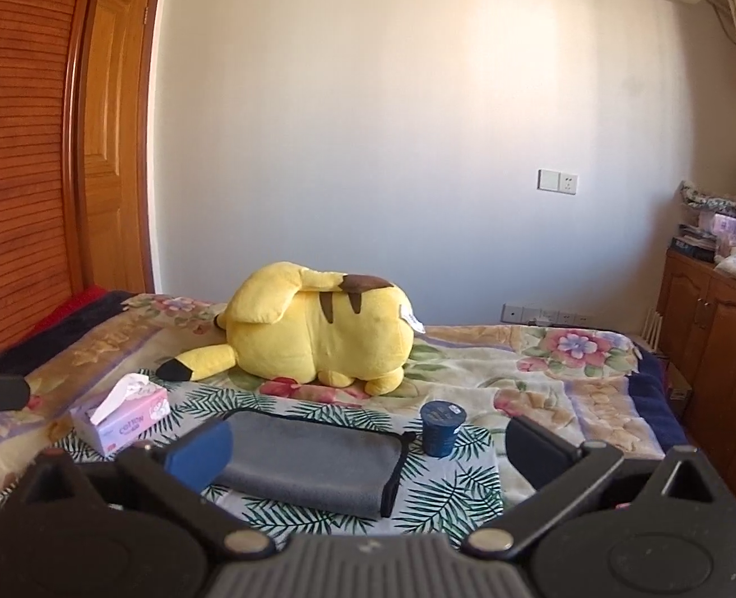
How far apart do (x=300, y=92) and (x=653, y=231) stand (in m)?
1.612

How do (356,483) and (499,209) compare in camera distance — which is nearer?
(356,483)

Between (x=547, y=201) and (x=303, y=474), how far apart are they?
1.462 metres

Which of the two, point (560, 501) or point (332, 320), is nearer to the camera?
point (560, 501)

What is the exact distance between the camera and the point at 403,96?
5.010 ft

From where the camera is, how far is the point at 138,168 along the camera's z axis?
1703 millimetres

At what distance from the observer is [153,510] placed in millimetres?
66

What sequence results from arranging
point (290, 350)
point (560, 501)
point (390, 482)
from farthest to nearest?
point (290, 350)
point (390, 482)
point (560, 501)

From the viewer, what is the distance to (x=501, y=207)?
1587mm

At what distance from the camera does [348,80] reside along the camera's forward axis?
1.545 m

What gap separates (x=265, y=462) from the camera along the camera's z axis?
1.679ft

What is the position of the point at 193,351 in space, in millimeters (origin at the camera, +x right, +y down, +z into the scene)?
(-335, 98, 741)

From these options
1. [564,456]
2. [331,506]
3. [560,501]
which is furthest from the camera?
[331,506]

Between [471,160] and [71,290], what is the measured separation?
4.790ft

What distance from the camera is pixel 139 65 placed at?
5.034 feet

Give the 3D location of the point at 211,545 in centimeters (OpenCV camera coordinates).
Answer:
(-2.5, 3.8, 5.3)

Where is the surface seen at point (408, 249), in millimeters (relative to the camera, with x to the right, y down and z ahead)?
(169, -205, 1713)

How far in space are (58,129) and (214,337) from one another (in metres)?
0.690

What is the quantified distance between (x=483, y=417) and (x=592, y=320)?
123.2 cm

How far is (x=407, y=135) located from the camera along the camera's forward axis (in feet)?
5.161

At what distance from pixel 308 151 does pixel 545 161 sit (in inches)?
38.34

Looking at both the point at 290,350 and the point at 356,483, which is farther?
the point at 290,350

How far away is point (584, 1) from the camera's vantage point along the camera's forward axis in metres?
1.232
